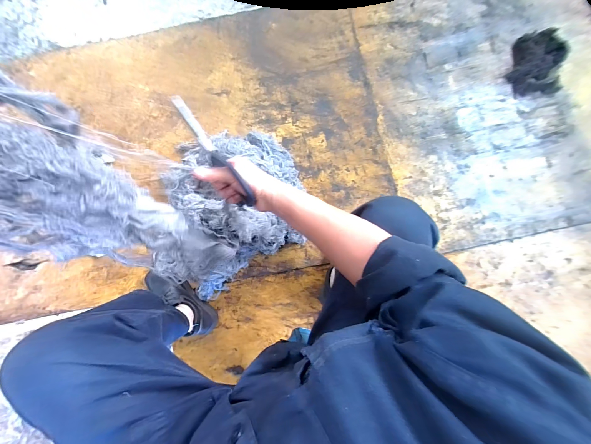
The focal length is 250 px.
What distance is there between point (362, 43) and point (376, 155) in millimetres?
485

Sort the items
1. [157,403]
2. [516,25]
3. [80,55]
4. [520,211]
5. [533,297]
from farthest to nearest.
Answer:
[516,25] > [80,55] > [520,211] > [533,297] > [157,403]

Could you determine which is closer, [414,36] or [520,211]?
[520,211]

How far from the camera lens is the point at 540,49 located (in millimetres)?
1006

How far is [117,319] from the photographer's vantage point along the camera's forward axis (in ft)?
1.470

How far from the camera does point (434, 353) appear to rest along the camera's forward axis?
0.200m

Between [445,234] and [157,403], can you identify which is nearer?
[157,403]

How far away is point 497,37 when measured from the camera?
3.493 feet

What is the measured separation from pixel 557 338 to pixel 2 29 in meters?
2.238

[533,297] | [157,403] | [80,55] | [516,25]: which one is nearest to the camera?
[157,403]

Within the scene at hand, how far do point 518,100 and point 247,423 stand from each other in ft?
4.501

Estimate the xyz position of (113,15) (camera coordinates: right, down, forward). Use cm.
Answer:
(-72.5, -82.2, 101.8)

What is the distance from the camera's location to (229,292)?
0.825 metres

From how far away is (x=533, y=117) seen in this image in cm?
99.6

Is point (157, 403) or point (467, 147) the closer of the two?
point (157, 403)

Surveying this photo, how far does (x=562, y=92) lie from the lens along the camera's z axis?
1.023 metres

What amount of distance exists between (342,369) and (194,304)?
63.4 cm

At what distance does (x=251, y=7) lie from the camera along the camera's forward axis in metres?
1.006

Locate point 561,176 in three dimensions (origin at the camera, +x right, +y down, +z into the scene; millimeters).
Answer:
(1105, -190, 1056)

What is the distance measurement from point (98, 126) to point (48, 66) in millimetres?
342

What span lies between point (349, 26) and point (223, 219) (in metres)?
0.942

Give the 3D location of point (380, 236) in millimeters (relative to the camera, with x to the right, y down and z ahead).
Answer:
(107, 19, 319)

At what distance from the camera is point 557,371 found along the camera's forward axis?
0.629 ft
